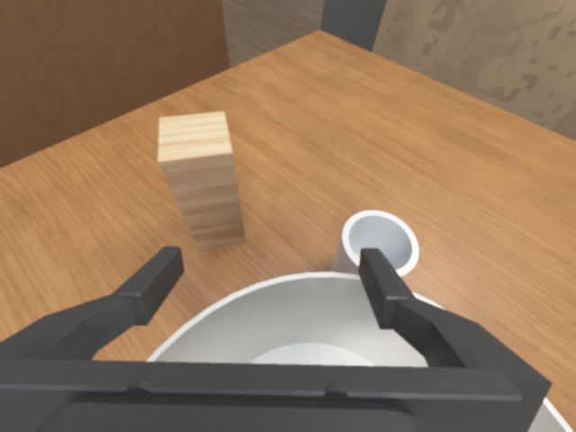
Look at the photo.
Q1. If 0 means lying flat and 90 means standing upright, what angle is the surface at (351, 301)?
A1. roughly 82°

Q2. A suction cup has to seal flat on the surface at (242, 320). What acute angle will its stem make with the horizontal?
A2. roughly 10°

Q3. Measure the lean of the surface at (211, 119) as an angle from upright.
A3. roughly 90°

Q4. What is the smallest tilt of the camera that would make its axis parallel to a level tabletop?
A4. roughly 55°

